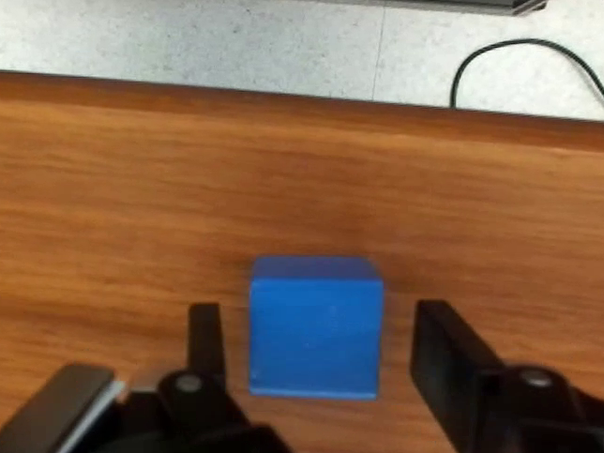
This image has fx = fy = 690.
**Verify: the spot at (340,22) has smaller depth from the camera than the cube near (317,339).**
no

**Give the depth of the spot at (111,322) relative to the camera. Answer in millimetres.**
198 millimetres

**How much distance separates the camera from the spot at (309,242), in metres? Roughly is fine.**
0.19 metres

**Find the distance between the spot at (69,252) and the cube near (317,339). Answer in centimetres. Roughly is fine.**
8 centimetres

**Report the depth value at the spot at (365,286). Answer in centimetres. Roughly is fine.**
17 centimetres

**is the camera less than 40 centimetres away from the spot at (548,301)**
yes

